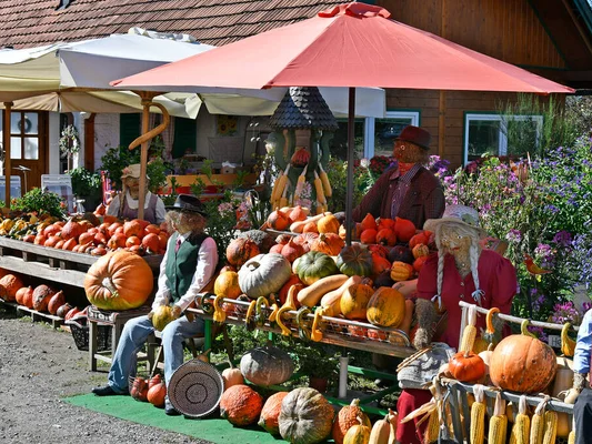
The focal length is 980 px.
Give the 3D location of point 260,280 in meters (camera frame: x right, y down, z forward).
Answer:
(-0.25, 0.41, 6.84)

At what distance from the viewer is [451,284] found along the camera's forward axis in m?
6.00

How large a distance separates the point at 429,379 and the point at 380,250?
156 cm

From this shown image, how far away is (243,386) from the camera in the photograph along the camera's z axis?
684 centimetres

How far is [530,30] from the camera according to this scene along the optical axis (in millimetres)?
16830

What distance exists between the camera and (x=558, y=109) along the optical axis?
1661cm

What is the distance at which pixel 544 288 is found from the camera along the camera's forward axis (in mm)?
7759

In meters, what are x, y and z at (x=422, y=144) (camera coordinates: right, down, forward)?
(0.99, -0.60, 7.61)

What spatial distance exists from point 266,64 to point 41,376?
367 cm

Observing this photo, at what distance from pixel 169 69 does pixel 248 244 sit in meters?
1.50

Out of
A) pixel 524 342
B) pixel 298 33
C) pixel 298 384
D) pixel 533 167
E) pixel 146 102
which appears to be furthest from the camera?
pixel 533 167

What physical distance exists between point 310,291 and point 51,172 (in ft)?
52.4

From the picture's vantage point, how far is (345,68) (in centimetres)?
574

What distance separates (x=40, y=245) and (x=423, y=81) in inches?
228

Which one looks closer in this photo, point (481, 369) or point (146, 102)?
point (481, 369)

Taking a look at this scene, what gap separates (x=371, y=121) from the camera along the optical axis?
15.3 metres

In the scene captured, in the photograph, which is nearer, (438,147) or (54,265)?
(54,265)

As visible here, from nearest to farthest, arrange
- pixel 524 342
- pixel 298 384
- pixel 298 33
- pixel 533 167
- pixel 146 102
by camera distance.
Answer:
1. pixel 524 342
2. pixel 298 33
3. pixel 298 384
4. pixel 146 102
5. pixel 533 167

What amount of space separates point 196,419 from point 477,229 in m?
2.43

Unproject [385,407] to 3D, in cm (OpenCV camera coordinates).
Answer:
(67, 139, 728)

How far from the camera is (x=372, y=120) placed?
15.3m

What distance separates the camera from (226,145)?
18.0 m

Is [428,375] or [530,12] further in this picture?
[530,12]
